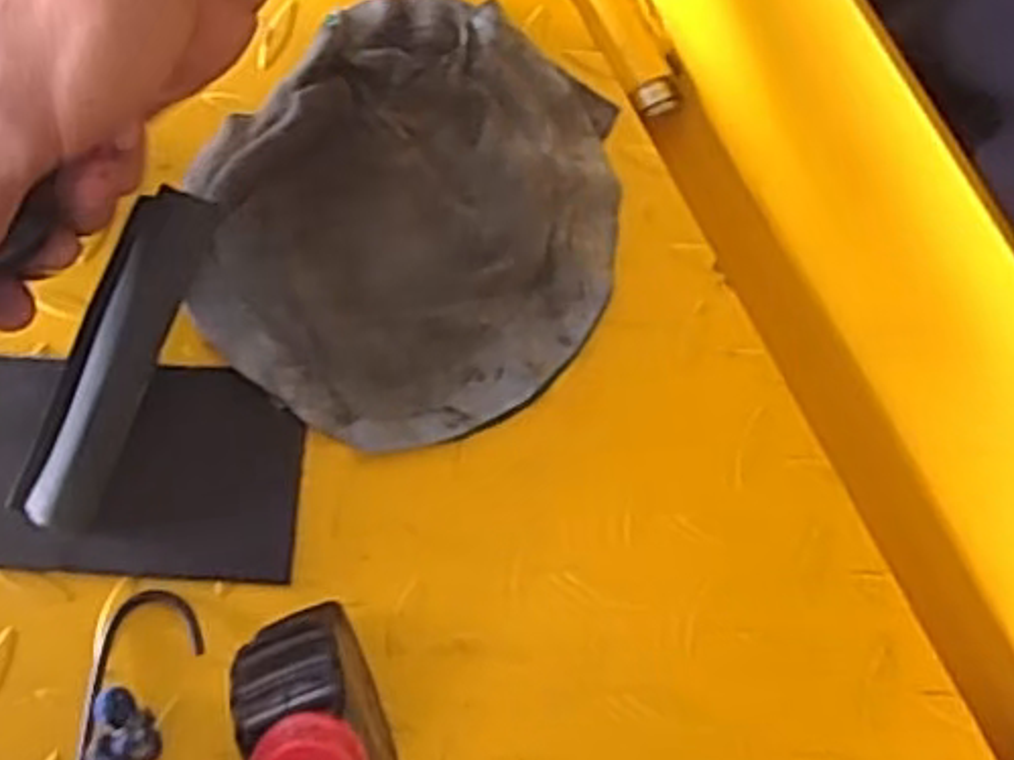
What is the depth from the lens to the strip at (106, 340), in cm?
39.1
